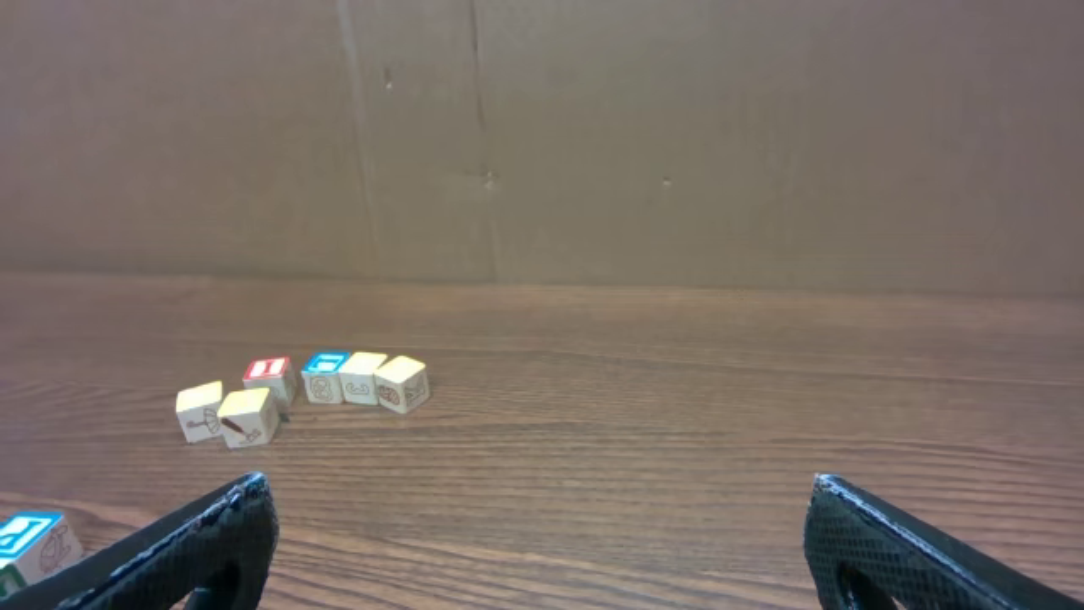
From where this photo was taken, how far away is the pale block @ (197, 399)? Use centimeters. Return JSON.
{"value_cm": 40.6}
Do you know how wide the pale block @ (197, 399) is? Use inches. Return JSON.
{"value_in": 1.2}
